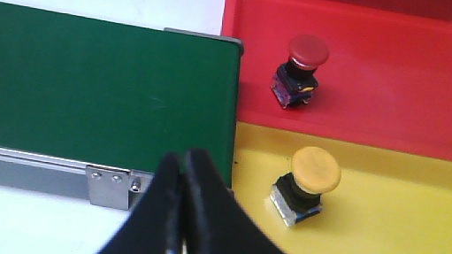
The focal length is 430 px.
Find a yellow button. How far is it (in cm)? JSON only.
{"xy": [317, 170], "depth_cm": 33.6}
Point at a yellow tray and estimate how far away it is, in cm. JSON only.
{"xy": [389, 229], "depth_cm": 38.8}
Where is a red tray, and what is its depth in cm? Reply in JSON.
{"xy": [391, 92], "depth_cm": 48.9}
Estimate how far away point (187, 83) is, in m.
0.384
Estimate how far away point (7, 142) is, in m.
0.333
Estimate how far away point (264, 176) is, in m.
0.411
